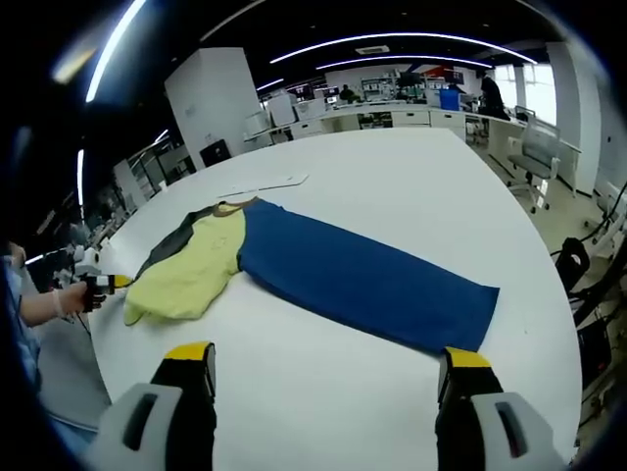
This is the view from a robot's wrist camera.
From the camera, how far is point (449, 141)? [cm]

~55 centimetres

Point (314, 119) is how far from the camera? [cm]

~194 centimetres

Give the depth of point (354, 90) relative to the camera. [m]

~4.53 metres

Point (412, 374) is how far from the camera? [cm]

~13 centimetres

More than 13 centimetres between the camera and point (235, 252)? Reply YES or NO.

YES

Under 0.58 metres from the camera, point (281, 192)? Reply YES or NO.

YES

